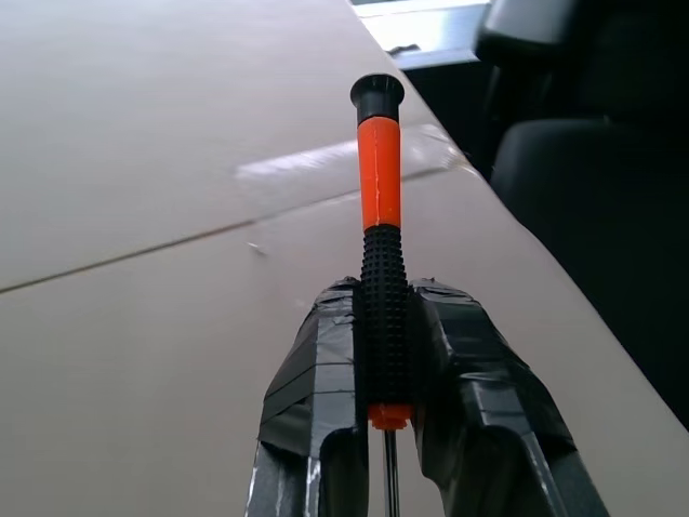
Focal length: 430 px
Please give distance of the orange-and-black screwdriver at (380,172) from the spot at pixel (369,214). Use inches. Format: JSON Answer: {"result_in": 0.4}
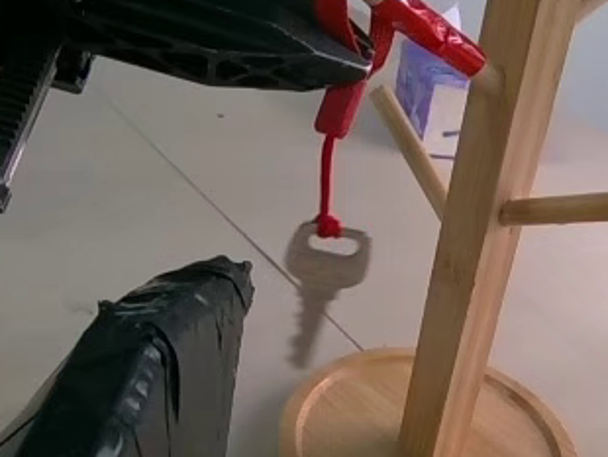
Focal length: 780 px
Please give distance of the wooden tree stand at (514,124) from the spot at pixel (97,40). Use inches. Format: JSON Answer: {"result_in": 4.3}
